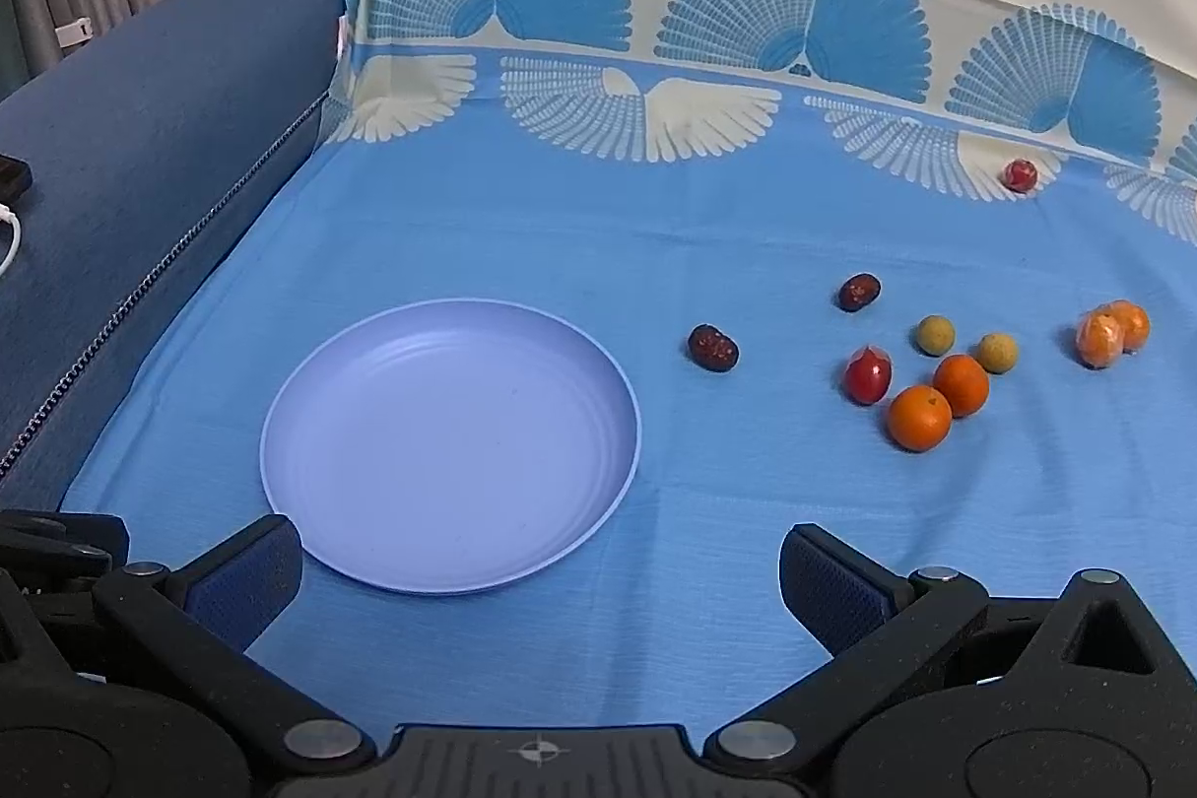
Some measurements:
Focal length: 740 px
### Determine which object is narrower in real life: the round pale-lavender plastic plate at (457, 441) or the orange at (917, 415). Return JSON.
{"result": "orange"}

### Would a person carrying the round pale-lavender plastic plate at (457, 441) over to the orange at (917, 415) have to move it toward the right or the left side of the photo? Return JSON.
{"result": "right"}

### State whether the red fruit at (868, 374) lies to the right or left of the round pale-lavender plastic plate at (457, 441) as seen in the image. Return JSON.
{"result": "right"}

